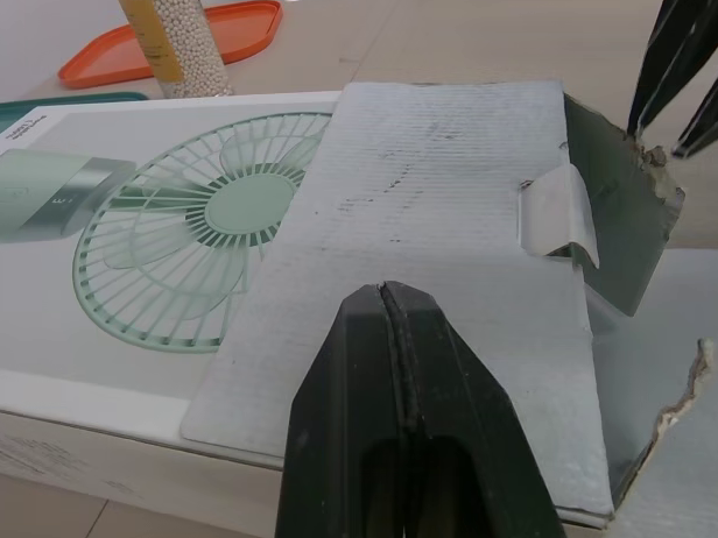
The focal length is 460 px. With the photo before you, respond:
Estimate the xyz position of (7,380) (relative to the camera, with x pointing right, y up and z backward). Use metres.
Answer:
(-0.085, -0.027, -0.109)

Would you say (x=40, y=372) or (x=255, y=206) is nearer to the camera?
(x=40, y=372)

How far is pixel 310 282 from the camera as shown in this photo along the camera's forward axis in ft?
0.369

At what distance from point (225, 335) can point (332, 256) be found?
33 millimetres

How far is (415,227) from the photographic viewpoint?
122 millimetres

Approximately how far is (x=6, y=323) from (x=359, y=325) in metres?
0.105

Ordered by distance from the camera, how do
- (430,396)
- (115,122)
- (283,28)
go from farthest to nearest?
(283,28)
(115,122)
(430,396)

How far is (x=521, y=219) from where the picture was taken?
4.71 inches

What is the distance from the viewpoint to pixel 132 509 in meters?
0.164

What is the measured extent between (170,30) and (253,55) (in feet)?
0.439

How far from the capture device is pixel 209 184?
0.156 meters

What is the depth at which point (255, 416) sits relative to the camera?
92 mm

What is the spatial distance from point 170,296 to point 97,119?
131 millimetres

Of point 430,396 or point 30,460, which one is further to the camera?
point 30,460

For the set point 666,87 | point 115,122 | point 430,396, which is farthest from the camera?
point 115,122

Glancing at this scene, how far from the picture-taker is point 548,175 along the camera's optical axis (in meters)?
0.126

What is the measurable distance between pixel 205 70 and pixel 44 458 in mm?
316

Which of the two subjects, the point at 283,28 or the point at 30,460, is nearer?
the point at 30,460

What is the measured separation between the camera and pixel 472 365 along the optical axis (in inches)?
2.84

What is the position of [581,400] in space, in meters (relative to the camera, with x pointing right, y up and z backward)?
(0.042, -0.025, -0.087)

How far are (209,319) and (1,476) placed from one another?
0.148m

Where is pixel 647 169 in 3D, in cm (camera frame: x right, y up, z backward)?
(9.3, 3.2, -14.6)

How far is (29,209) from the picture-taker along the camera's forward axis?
16.2cm
